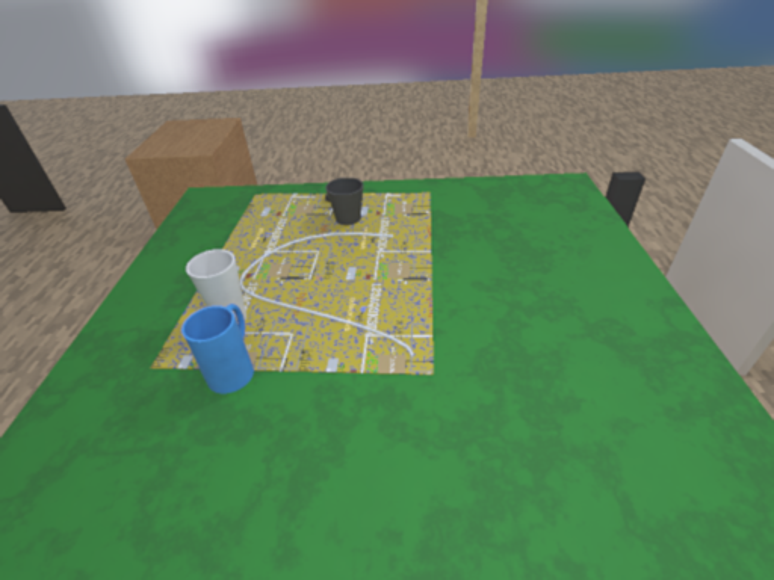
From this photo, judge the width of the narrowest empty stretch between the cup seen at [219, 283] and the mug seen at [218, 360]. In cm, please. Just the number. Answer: 3.4
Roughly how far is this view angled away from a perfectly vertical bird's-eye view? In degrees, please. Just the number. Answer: 50
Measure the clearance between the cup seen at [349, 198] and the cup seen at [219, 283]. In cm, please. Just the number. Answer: 27.9
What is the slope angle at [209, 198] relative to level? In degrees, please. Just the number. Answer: 0
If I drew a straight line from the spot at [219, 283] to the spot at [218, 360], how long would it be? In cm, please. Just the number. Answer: 12.8
